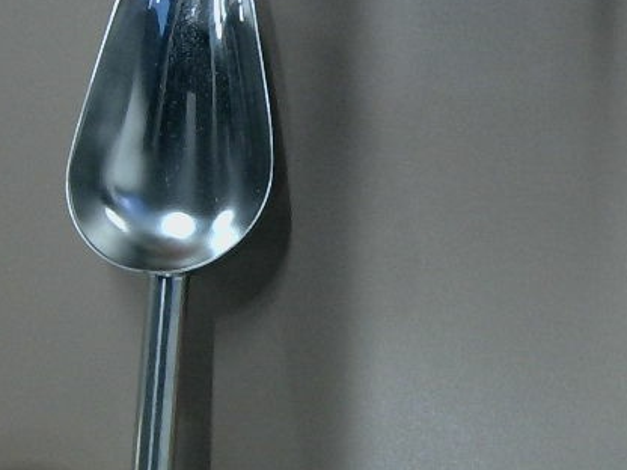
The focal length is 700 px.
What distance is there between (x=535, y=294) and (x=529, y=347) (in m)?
0.03

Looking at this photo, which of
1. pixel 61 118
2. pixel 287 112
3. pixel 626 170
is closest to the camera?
pixel 626 170

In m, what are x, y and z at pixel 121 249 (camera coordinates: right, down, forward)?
(-0.084, 0.006, 0.314)

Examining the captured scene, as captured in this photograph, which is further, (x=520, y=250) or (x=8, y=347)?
(x=8, y=347)

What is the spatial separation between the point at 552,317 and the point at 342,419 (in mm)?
112

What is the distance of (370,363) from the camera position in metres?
0.34

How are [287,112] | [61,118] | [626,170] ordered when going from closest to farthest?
1. [626,170]
2. [287,112]
3. [61,118]

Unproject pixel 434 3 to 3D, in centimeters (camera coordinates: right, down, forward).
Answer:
(5.9, -11.3, 33.2)

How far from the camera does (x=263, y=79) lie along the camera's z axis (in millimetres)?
332

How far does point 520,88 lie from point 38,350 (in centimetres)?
27.6

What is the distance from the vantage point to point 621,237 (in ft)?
1.04

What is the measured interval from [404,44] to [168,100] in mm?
116

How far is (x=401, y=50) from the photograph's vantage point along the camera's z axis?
33.6 cm

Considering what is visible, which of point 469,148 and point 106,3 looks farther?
point 106,3

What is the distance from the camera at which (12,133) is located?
14.89 inches

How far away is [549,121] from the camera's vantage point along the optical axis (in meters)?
0.32

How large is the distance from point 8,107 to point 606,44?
1.002ft

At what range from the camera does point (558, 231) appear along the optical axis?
0.32 metres

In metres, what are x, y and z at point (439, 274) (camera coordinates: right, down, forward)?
(0.061, 0.019, 0.334)

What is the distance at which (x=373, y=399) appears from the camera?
13.39 inches

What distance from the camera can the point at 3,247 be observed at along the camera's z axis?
0.38m

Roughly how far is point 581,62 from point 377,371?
0.18m

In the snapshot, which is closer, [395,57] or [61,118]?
[395,57]
